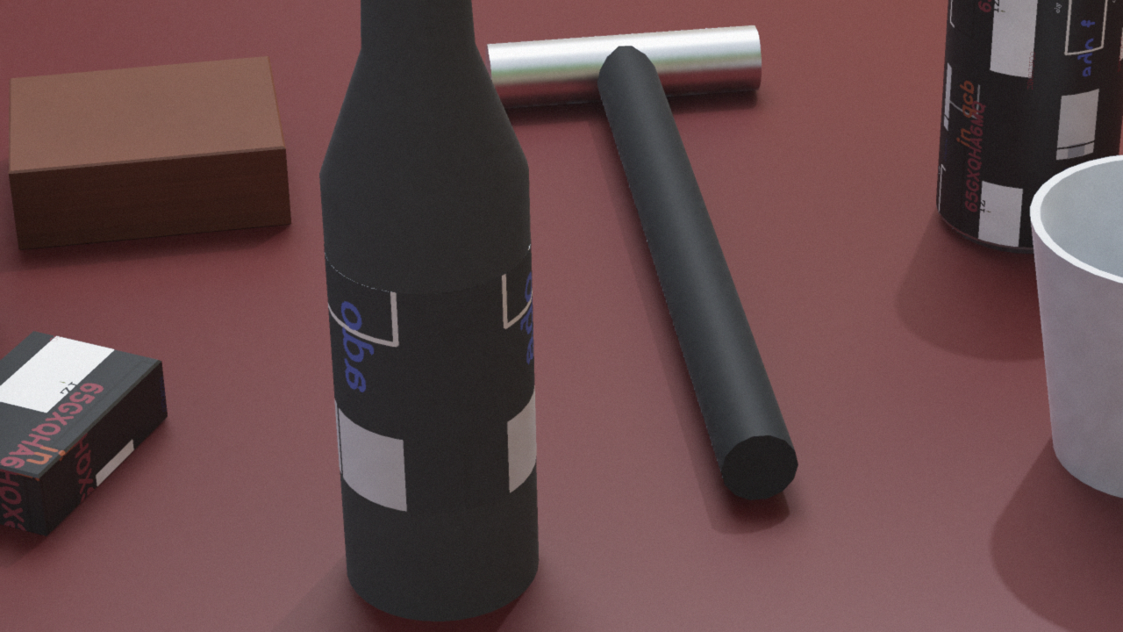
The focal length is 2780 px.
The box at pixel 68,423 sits 89.5 cm from the camera.
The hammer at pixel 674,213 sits 100.5 cm from the camera.
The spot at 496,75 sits 111.8 cm from the camera.
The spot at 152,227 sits 104.5 cm from the camera.
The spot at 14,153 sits 103.6 cm from the camera.
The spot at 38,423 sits 89.6 cm from the camera.
